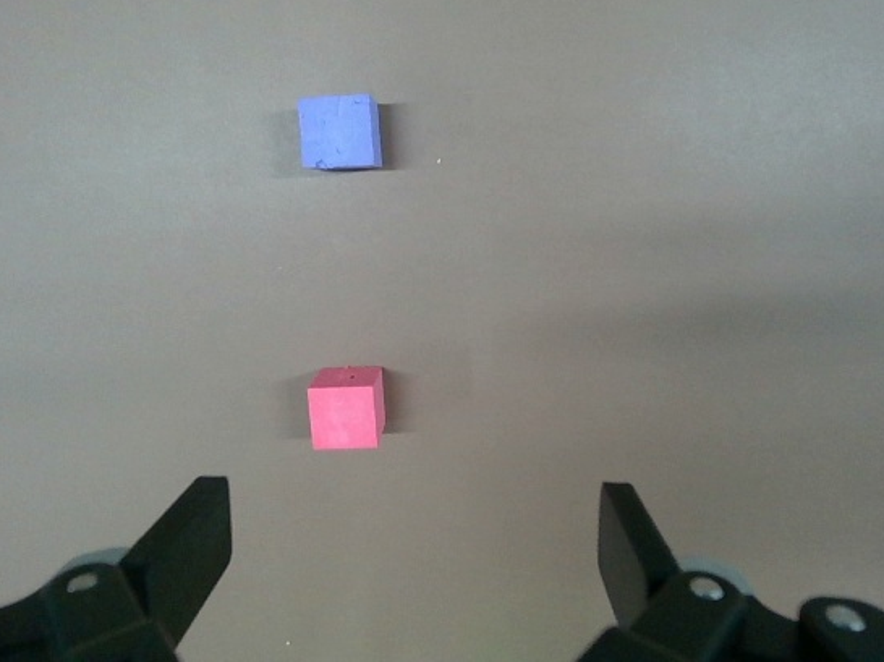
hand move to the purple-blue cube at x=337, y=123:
0.089 metres to the left / 0.162 metres up / 0.379 metres forward
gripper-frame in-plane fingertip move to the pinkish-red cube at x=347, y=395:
0.087 metres to the left / 0.076 metres down
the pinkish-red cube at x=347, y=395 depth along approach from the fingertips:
0.394 metres
